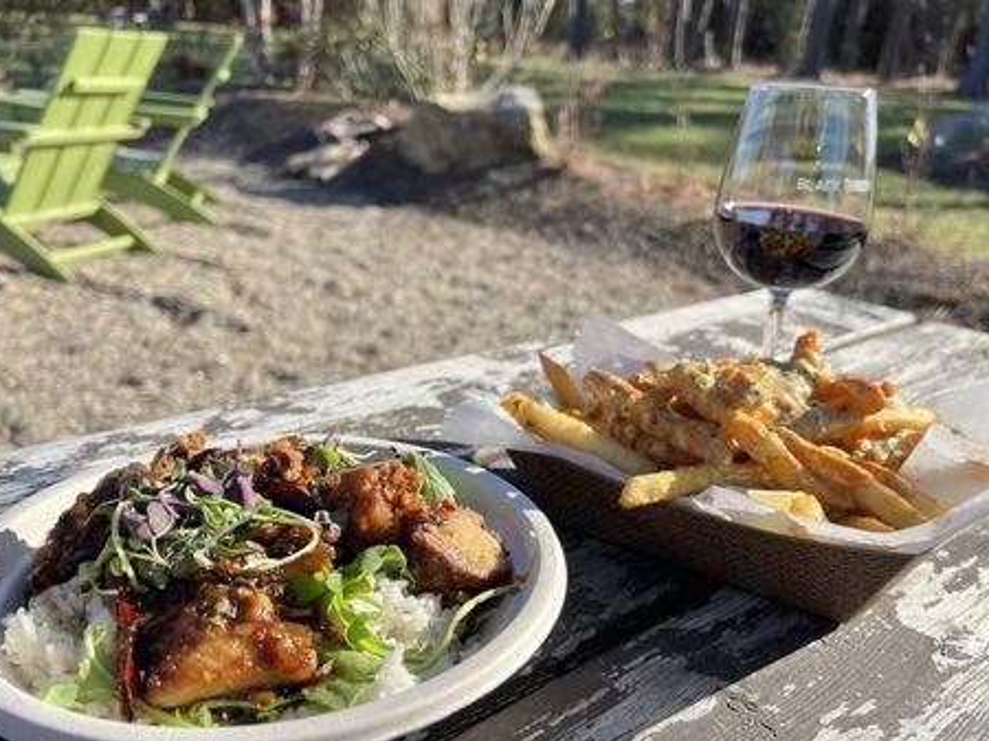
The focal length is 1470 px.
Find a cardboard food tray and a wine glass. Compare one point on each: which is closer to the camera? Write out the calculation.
Cardboard food tray: at (713, 542), depth: about 66.5 cm
Wine glass: at (796, 190), depth: about 77.2 cm
Compare the depths: 66.5 < 77.2
Closer: cardboard food tray
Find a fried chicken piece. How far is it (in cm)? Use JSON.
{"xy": [220, 649], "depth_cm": 52.5}
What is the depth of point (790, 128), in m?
0.757
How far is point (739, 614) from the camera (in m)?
0.667
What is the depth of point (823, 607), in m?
0.657
